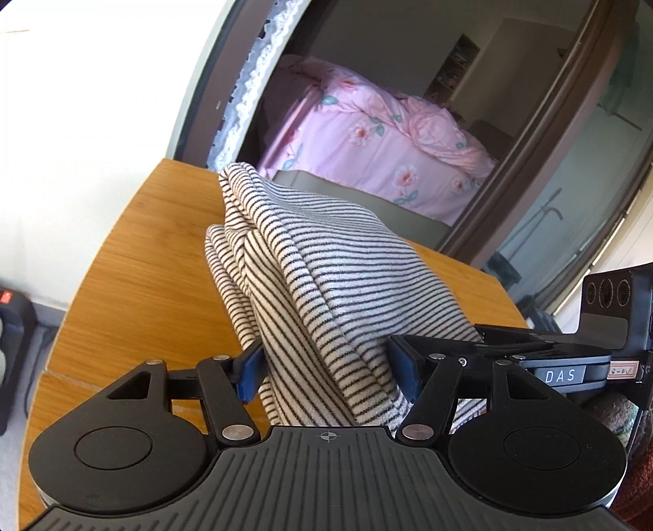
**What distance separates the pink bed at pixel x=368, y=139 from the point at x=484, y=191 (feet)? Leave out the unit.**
1.7

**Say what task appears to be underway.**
A piece of fabric is being handled on a table, possibly to fold or move it.

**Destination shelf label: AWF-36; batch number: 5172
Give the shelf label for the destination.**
The destination shelf label is AWF-36.

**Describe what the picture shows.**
A black gripper is at a striped cloth on a wooden table, with a bed in pink floral bedding visible beyond a frame.

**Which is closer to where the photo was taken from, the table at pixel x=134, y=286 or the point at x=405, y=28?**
table at pixel x=134, y=286

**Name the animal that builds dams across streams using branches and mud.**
The beaver builds dams across streams with branches and mud.

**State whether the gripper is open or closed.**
Partly open, around the cloth

